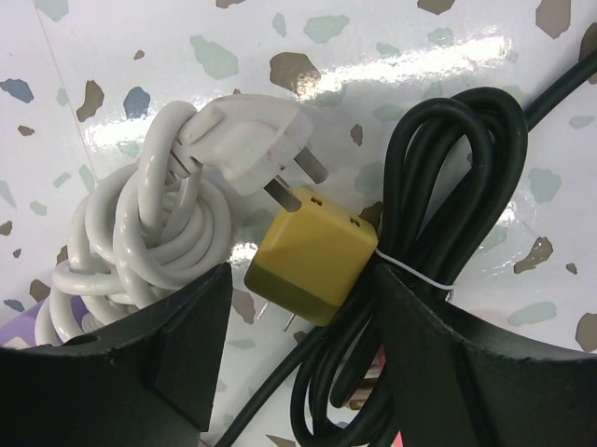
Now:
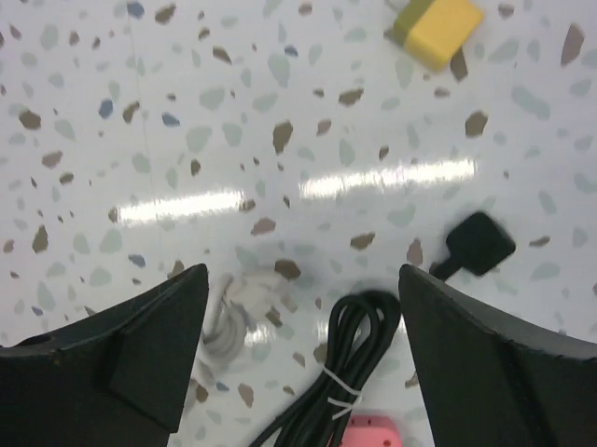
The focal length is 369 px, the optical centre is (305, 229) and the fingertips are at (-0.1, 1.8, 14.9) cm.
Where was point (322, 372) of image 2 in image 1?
[370, 261]
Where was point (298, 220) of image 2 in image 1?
out of view
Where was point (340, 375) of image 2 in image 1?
[410, 263]
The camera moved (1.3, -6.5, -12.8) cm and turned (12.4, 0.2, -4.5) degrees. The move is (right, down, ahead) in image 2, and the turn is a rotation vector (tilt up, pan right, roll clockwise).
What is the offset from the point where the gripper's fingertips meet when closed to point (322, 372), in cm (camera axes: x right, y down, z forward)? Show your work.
Match in image 1: (370, 261)
Lens distortion: small
With the camera's turn undone = (370, 261) rotated by (-12.4, -0.2, 4.5) degrees = (366, 350)
Disparity in x = 366 − 322 = 44 px
Pixels from centre = 366 − 305 = 61 px
Depth = (focal length × move right − pixels from centre × move ahead) / disparity = (369 × 1.3 − 61 × (-12.8)) / 44 = (479.7 − (-780.8)) / 44 = 1260.5 / 44 = 28.6 cm
Right of the camera = (x − centre x) × depth / focal length = (322 − 305) × 28.6 / 369 = 1.3 cm
Down from the camera = (y − centre y) × depth / focal length = (372 − 229) × 28.6 / 369 = 11.1 cm
Offset = (right, down, depth) − fingertips = (1.3, 11.1, 28.6) − (-0.1, 1.8, 14.9) = (1.4, 9.3, 13.7) cm
Between the fingers? no
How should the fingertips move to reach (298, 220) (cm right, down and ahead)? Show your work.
Match in image 1: out of view, so can't triangulate
Estimated depth ≈ 28.4 cm
Right of the camera = (x − centre x) × depth / focal length = (298 − 305) × 28.4 / 369 = -0.5 cm
Down from the camera = (y − centre y) × depth / focal length = (220 − 229) × 28.4 / 369 = -0.7 cm
Offset = (right, down, depth) − fingertips = (-0.5, -0.7, 28.4) − (-0.1, 1.8, 14.9) = (-0.4, -2.5, 13.5) cm
Between the fingers? no
